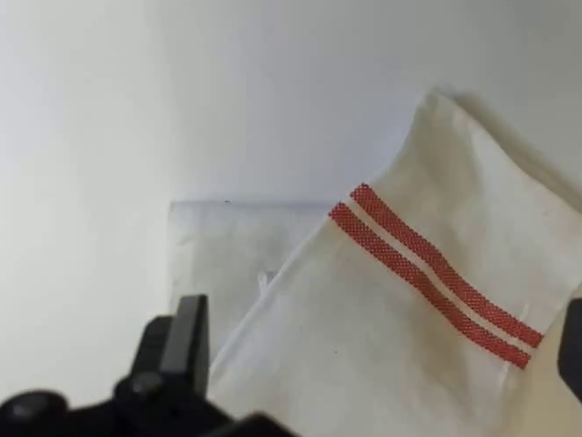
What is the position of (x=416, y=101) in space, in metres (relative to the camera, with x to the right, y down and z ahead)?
(0.067, -0.062, 0.353)

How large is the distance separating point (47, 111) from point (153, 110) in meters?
0.058

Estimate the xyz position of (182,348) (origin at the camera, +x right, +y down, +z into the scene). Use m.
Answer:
(-0.022, 0.026, 0.129)

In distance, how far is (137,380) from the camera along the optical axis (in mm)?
114

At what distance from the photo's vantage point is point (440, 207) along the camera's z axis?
33.6 centimetres

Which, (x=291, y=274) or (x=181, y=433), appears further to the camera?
(x=291, y=274)

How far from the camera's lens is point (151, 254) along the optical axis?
35.9cm

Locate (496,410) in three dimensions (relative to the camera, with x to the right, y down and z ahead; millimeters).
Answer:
(110, 103, 347)

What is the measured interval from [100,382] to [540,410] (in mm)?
255

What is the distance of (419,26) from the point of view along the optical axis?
1.141 feet

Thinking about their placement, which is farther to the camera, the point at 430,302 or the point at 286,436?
the point at 430,302

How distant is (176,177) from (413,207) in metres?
0.128

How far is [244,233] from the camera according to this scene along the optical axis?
0.355m

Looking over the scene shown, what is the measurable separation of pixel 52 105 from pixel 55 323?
4.80 inches

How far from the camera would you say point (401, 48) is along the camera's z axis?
34.9cm

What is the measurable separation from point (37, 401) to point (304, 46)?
0.906 feet

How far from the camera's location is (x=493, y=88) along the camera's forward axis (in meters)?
0.353

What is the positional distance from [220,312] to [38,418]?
0.257 meters

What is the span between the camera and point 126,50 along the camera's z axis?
0.345 metres

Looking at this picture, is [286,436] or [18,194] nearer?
[286,436]

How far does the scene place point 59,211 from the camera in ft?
1.163
